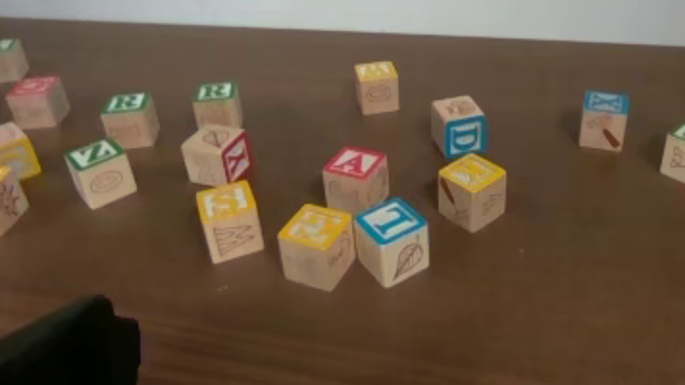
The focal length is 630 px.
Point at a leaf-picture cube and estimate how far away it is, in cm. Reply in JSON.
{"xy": [472, 178], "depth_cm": 37.3}
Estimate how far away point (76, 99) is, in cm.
54.3
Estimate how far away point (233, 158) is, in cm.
42.0
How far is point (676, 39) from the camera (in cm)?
61.3
